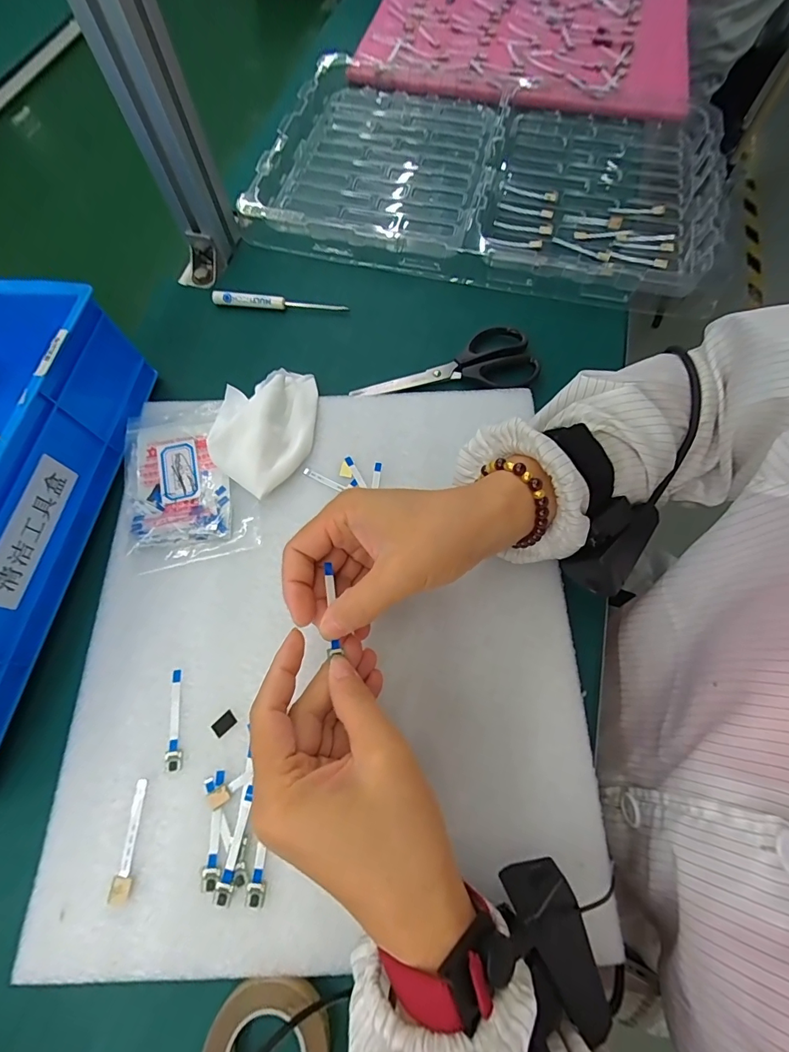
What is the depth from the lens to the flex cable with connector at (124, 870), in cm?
24.8
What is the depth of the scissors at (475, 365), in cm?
37.7
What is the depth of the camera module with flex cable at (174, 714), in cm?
27.3
